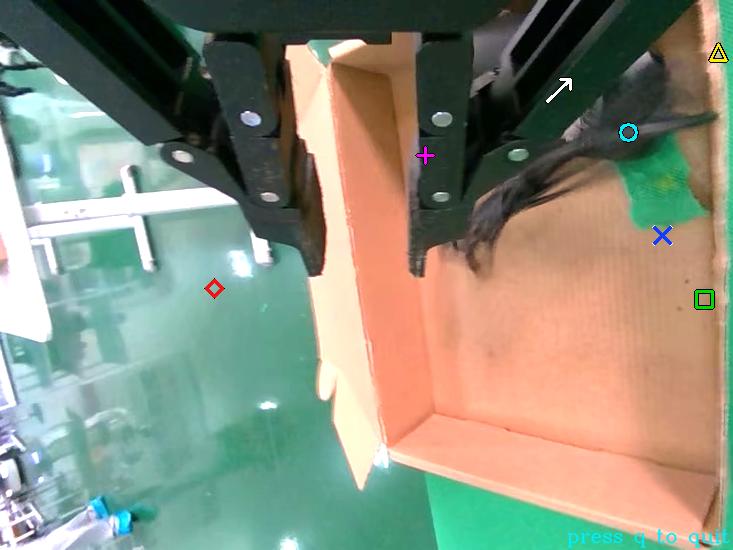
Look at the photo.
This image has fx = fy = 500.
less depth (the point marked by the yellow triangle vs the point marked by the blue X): The point marked by the yellow triangle.
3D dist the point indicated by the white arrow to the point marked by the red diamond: 205.1 cm.
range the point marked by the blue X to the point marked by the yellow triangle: 7.8 cm.
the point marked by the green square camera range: 21.4 cm.
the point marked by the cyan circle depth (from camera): 21.7 cm.
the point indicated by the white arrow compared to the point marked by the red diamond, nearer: The point indicated by the white arrow.
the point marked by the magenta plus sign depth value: 9.3 cm.
